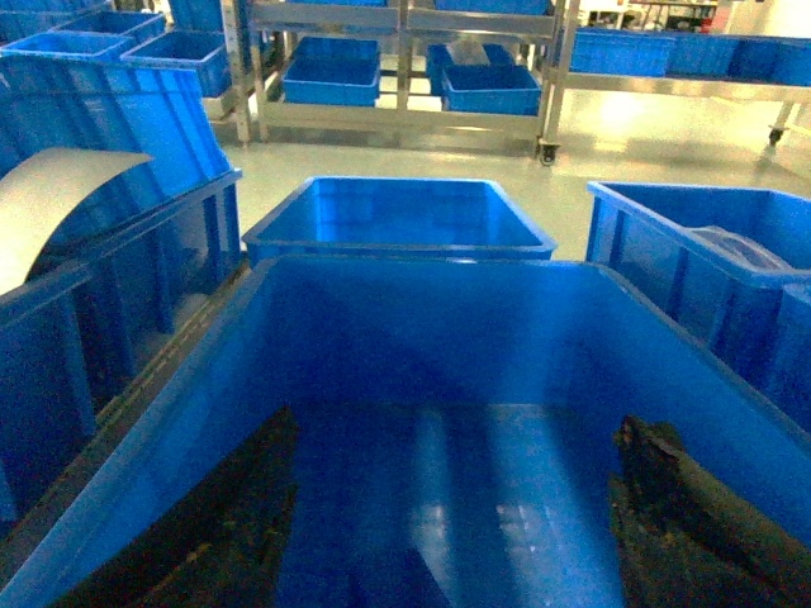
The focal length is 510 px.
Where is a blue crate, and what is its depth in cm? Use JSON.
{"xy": [356, 215], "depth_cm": 90.3}
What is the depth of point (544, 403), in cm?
52.3
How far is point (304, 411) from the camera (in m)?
0.51
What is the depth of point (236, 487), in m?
0.08
